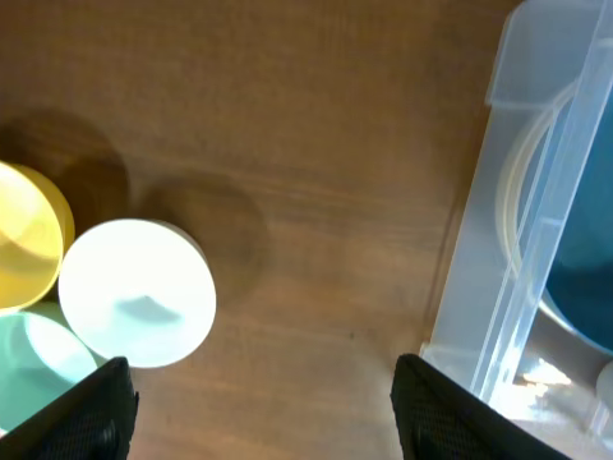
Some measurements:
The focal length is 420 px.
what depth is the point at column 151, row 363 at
I'd estimate 32.0 centimetres.

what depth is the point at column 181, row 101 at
I'd estimate 31.5 centimetres.

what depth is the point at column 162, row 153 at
I'd estimate 32.3 centimetres.

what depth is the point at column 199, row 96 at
I'd estimate 31.5 centimetres.

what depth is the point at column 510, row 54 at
I'd estimate 31.8 centimetres.

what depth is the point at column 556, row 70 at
I'd estimate 32.0 centimetres.

